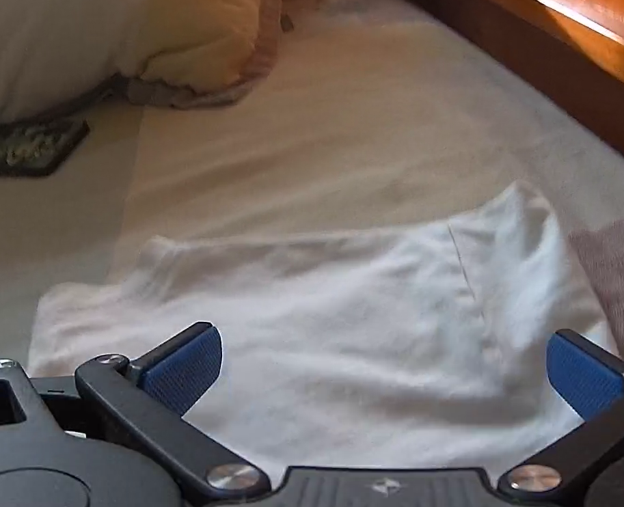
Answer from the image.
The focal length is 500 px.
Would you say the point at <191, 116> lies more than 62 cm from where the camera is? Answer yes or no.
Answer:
No
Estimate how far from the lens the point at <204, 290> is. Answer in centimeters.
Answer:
23.6 cm
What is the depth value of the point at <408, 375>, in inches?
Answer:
6.5 in
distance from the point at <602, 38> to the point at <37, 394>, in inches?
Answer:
12.4 in
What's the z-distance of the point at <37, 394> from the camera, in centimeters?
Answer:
7.8 cm
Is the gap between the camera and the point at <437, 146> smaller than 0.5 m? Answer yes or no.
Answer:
Yes
